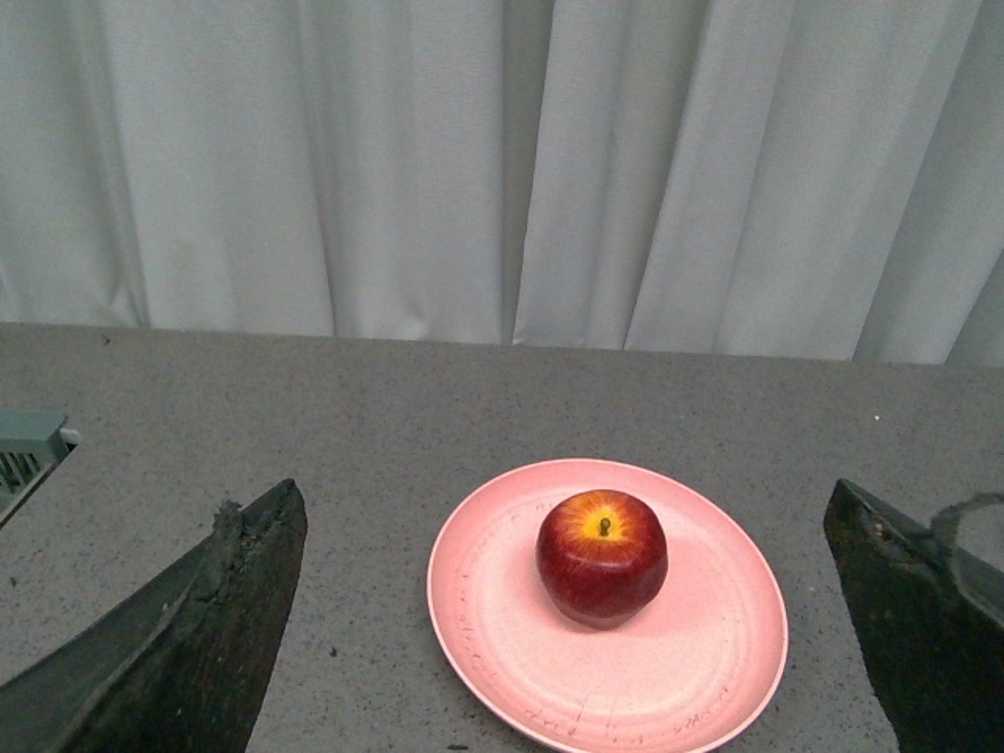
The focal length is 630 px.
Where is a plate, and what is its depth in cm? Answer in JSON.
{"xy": [675, 681], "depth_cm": 36.8}
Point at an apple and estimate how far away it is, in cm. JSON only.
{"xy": [601, 542], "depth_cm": 36.6}
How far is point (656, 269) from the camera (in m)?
0.652
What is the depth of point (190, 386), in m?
0.612
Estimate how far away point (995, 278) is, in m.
0.686
